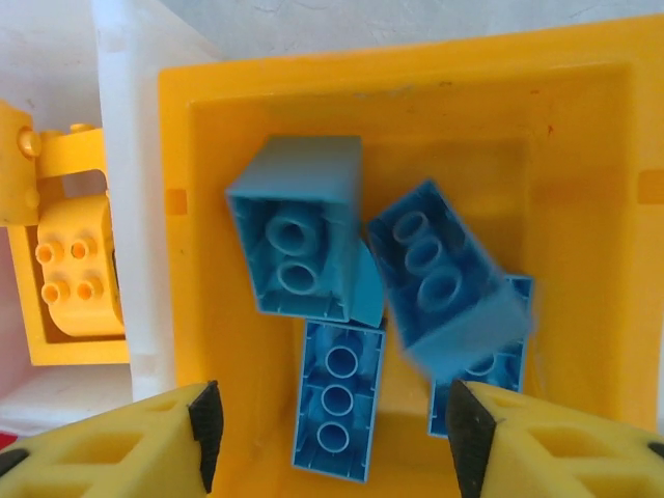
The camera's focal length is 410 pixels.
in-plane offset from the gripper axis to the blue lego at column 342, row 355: Right: 0.4 cm; down: 3.4 cm.
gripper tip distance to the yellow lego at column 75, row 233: 12.9 cm.
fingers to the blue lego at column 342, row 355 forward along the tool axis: 5.6 cm.
